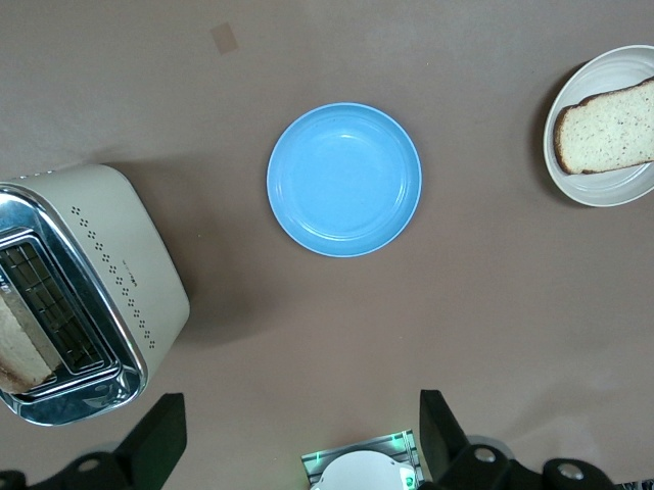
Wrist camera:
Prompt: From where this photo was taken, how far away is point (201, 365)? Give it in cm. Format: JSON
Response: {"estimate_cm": 60.9}

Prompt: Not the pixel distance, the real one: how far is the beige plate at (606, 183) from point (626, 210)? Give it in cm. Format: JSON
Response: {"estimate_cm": 6.2}

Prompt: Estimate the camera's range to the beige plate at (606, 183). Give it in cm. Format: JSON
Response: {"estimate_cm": 54.1}

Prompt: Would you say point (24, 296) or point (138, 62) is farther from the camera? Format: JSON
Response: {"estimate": "point (138, 62)"}

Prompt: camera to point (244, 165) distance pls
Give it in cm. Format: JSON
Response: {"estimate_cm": 51.6}

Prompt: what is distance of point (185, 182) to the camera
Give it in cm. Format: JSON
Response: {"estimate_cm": 51.9}

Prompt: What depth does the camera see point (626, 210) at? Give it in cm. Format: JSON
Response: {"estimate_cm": 56.4}

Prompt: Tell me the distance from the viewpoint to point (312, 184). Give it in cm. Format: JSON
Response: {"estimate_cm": 52.1}

